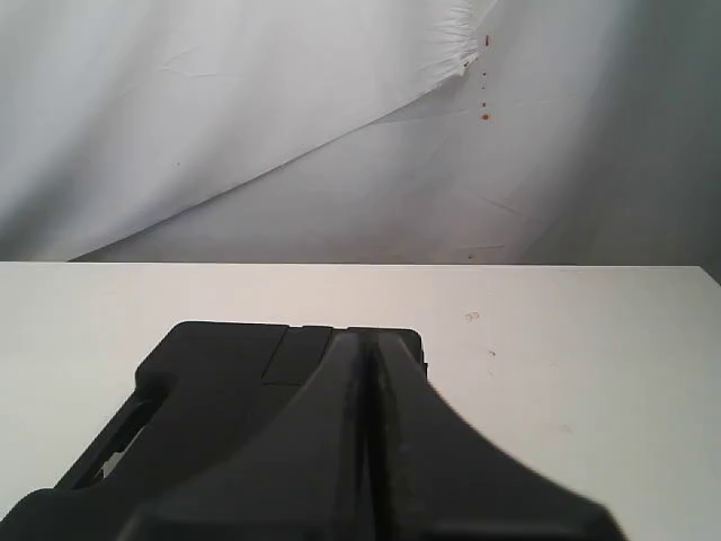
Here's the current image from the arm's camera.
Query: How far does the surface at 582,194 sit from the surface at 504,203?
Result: 13.1 centimetres.
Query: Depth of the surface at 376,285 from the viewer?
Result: 66.3 centimetres.
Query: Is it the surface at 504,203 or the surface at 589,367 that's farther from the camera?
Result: The surface at 504,203.
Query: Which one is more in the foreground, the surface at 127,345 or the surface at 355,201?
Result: The surface at 127,345.
